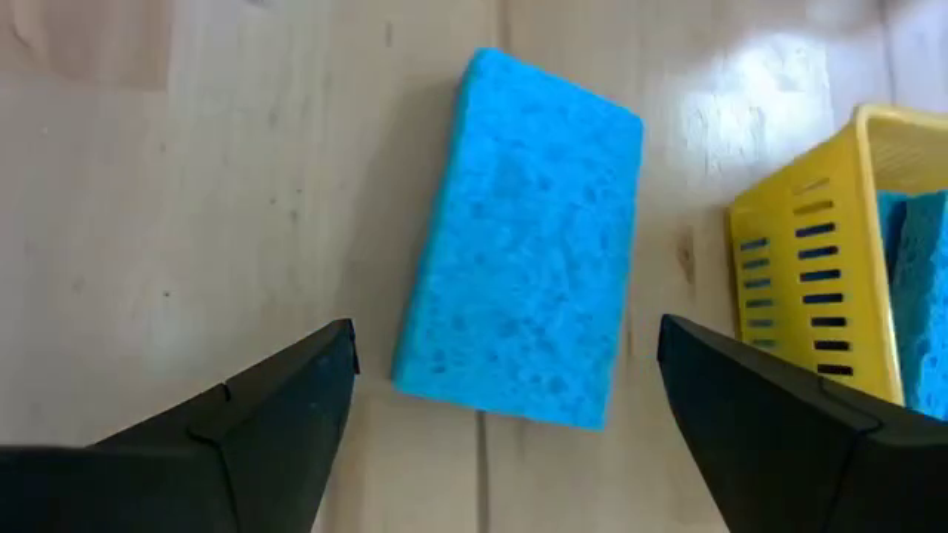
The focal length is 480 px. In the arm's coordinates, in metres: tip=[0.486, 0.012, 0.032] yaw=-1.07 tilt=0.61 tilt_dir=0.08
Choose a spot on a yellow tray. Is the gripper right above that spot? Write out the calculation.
Yellow tray: pixel (822, 252)
Spot straight below the gripper: (487, 345)
Gap right in the picture ~ 0.102 m
Gap up in the picture ~ 0.028 m
Picture right, in the arm's axes = (cos(yaw), sin(yaw)) = (cos(-1.07), sin(-1.07)) = (0.480, -0.877)
Picture up, in the arm's axes = (-sin(yaw), cos(yaw)) = (0.877, 0.480)
Move = gap right * picture right + gap up * picture up = 0.102 * (0.480, -0.877) + 0.028 * (0.877, 0.480) = (0.074, -0.076) m
New position = tip + move = (0.486, 0.012) + (0.074, -0.076) = (0.560, -0.064) m
Length of the move = sqrt(0.074**2 + (-0.076)**2) = 0.106 m
Lined up (within 0.02 m)? 0.106 >= 0.02, so no
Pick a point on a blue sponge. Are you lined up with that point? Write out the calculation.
Blue sponge: pixel (517, 245)
Spot straight below the gripper: (487, 345)
Gap right in the picture ~ 0.008 m
Gap up in the picture ~ 0.027 m
Picture right, in the arm's axes = (cos(yaw), sin(yaw)) = (cos(-1.07), sin(-1.07)) = (0.480, -0.877)
Picture up, in the arm's axes = (-sin(yaw), cos(yaw)) = (0.877, 0.480)
Move = gap right * picture right + gap up * picture up = 0.008 * (0.480, -0.877) + 0.027 * (0.877, 0.480) = (0.028, 0.006) m
New position = tip + move = (0.486, 0.012) + (0.028, 0.006) = (0.514, 0.018) m
Length of the move = sqrt(0.028**2 + 0.006**2) = 0.029 m
Lined up (within 0.02 m)? 0.029 >= 0.02, so no
